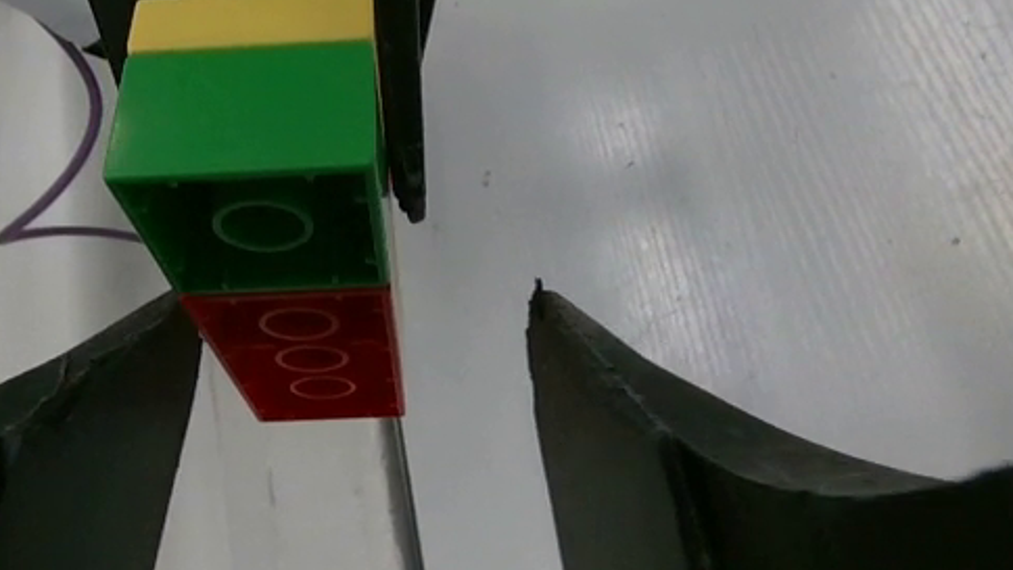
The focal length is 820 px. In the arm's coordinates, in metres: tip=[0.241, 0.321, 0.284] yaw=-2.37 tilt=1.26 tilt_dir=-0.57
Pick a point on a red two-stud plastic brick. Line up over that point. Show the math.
Red two-stud plastic brick: at (312, 355)
Spot straight below the gripper: (361, 306)
Offset right in the picture ≈ -0.007 m
Offset up in the picture ≈ -0.009 m
Picture right, in the arm's axes = (cos(yaw), sin(yaw)) = (cos(-2.37), sin(-2.37)) = (-0.717, -0.697)
Picture up, in the arm's axes = (-sin(yaw), cos(yaw)) = (0.697, -0.717)
Move = offset right * picture right + offset up * picture up = -0.007 * (-0.717, -0.697) + (-0.009) * (0.697, -0.717) = (-0.001, 0.011) m
Goal = tip + move = (0.241, 0.321) + (-0.001, 0.011) = (0.240, 0.332) m
Length of the move = sqrt((-0.001)^2 + 0.011^2) = 0.011 m
Lined up to begin with (within 0.02 m)? 0.011 < 0.02, so yes
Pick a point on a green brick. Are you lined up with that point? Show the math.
Green brick: at (245, 151)
Spot straight below the gripper: (361, 306)
Offset right in the picture ≈ 0.026 m, after correcting for the viewing angle (in raw pixels, the point is left of the landing spot)
Offset up in the picture ≈ 0.007 m
Picture right, in the arm's axes = (cos(yaw), sin(yaw)) = (cos(-2.37), sin(-2.37)) = (-0.717, -0.697)
Picture up, in the arm's axes = (-sin(yaw), cos(yaw)) = (0.697, -0.717)
Move = offset right * picture right + offset up * picture up = 0.026 * (-0.717, -0.697) + 0.007 * (0.697, -0.717) = (-0.014, -0.023) m
Goal = tip + move = (0.241, 0.321) + (-0.014, -0.023) = (0.227, 0.298) m
Length of the move = sqrt((-0.014)^2 + (-0.023)^2) = 0.027 m
Lined up (within 0.02 m)? 0.027 >= 0.02, so no
